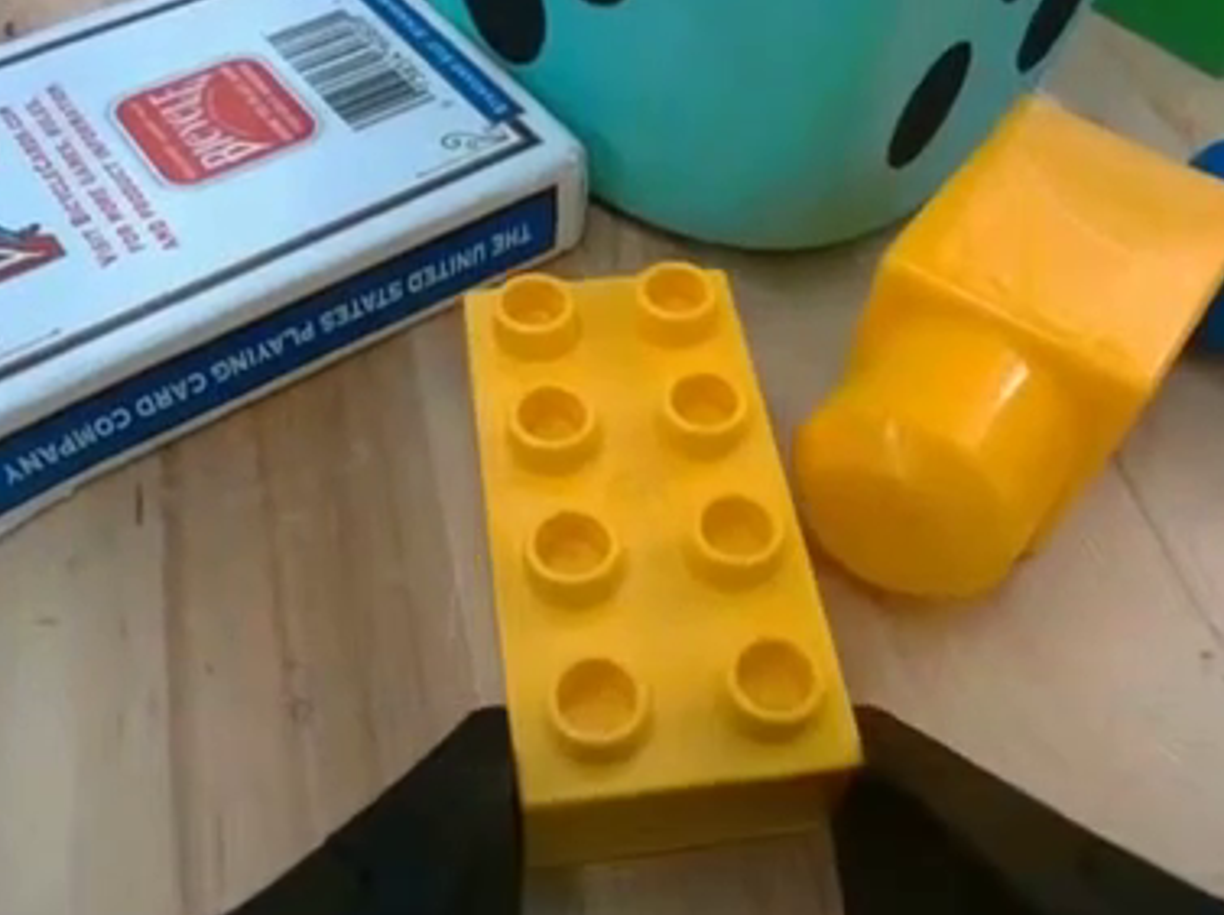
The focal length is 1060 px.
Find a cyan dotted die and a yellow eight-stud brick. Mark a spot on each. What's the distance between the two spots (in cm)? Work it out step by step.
Cyan dotted die: pixel (797, 102), depth: about 12.4 cm
Yellow eight-stud brick: pixel (650, 540), depth: about 10.5 cm
Difference across the image: about 5.6 cm
Depth difference = 12.4 - 10.5 = 1.9 cm
Total distance = sqrt(difference across the image^2 + depth difference^2) = sqrt(5.6^2 + 1.9^2) = 5.9 cm
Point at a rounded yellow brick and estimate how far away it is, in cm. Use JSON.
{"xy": [1011, 342], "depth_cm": 10.9}
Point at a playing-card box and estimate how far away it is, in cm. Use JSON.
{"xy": [131, 225], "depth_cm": 12.8}
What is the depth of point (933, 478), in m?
0.107
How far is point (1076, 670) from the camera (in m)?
0.122
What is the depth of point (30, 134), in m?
0.136
